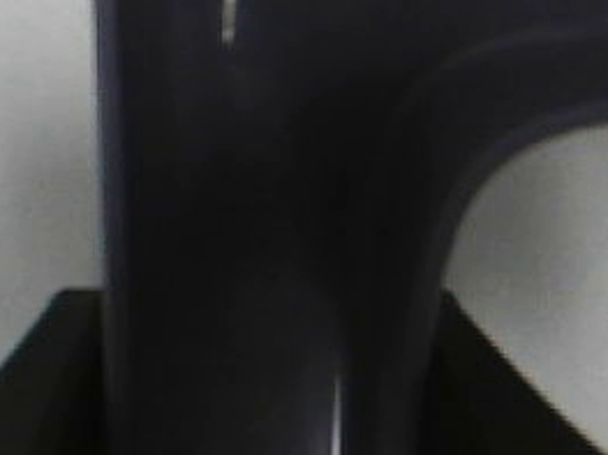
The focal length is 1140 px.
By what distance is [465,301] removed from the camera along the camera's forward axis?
0.468ft

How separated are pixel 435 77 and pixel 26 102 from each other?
4.8 centimetres

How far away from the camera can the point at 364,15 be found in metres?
0.119

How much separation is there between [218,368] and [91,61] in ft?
0.124

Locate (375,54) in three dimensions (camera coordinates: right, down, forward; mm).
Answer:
(8, -18, 121)

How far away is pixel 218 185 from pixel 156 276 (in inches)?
0.52

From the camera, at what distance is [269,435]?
0.131 meters

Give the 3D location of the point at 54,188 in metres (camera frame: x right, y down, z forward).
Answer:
(-0.030, -0.005, 0.136)

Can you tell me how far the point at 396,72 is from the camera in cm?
12.2

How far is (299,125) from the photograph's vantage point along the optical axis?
0.402ft

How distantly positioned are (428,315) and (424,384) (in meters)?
0.011

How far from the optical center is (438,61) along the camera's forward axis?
12.2 cm

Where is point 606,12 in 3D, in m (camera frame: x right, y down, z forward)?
(0.033, -0.023, 0.123)

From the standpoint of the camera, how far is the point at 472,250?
0.458 feet

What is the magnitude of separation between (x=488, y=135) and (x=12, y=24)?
5.6cm

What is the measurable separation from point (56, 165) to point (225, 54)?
0.028 m

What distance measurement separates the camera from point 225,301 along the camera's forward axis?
0.421 ft

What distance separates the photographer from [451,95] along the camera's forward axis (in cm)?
12.5
